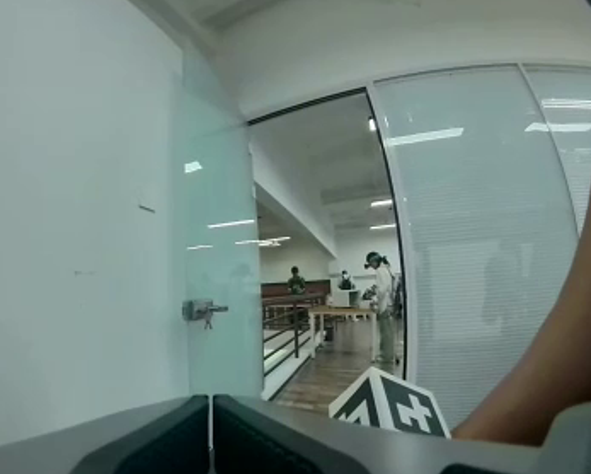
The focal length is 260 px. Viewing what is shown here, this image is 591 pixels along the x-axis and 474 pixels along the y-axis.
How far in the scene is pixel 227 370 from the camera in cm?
123.1

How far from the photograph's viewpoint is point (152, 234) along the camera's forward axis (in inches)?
35.39

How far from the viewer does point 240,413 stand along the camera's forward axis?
7.8 cm

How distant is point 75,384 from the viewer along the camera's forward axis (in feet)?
1.554

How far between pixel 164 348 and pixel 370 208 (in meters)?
3.791

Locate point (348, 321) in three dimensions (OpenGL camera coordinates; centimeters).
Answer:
(96.0, -143.0, -446.3)

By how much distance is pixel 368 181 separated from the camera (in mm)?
3634

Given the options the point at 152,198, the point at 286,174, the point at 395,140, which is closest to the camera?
the point at 152,198

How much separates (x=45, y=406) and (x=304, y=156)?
322.6 centimetres

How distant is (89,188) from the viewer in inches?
25.61

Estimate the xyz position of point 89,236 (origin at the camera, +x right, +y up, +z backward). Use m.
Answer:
(-0.628, 0.022, -0.629)

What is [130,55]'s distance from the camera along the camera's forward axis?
0.888 m

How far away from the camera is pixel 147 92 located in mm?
972

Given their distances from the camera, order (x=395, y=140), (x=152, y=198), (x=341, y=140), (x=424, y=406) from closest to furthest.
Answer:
(x=424, y=406)
(x=152, y=198)
(x=395, y=140)
(x=341, y=140)

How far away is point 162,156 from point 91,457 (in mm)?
1192

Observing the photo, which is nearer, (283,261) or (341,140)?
(341,140)

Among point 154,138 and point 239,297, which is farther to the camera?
point 239,297

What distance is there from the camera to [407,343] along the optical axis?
152.7cm

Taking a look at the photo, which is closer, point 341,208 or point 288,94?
point 288,94

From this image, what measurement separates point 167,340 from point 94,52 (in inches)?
47.77

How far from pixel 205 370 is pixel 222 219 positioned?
2.715 feet

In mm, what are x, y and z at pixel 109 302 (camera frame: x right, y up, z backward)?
(-586, -204, -658)

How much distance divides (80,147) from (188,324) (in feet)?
2.425
